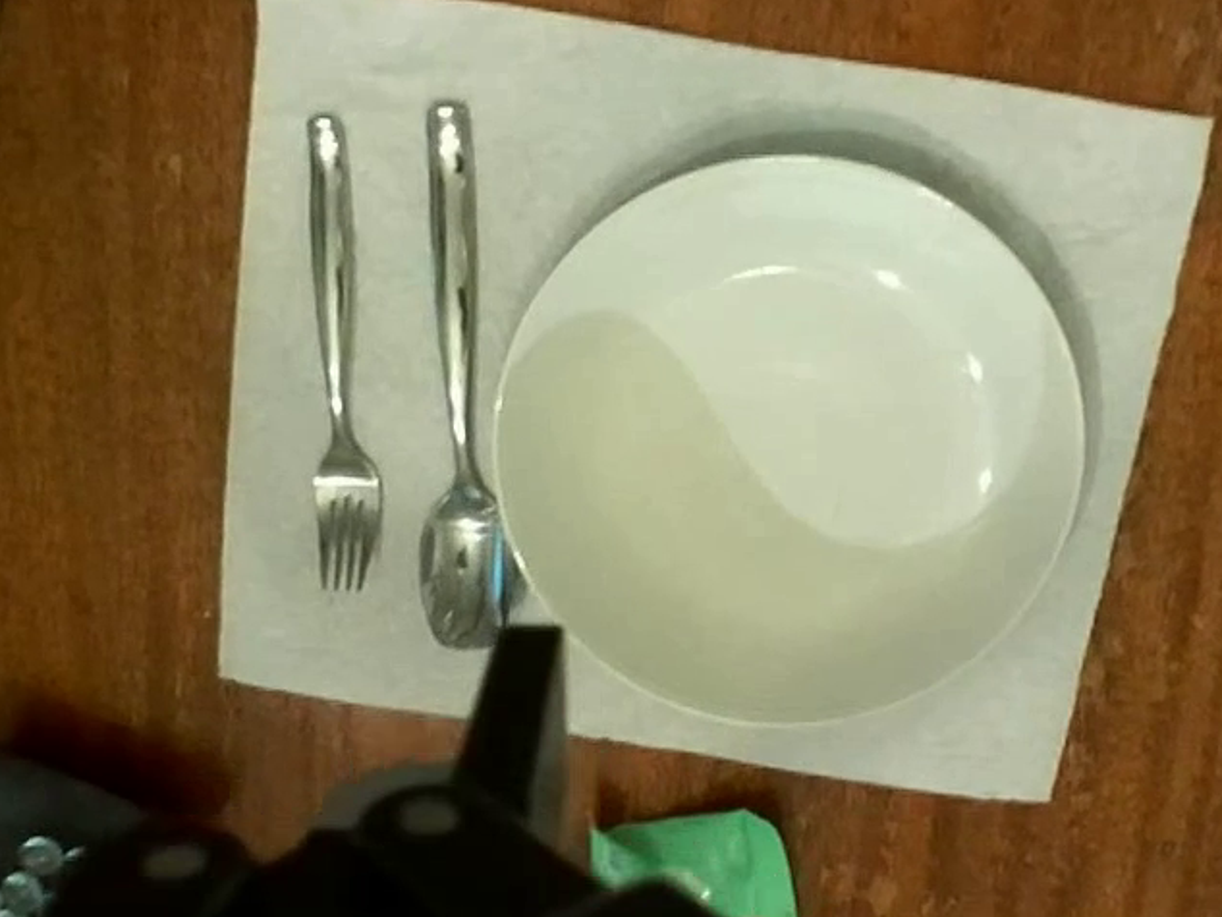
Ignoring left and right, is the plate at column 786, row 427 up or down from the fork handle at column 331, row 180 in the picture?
down
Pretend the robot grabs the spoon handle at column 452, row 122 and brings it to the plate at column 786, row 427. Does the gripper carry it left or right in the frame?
right
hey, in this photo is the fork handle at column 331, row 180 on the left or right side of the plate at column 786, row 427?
left
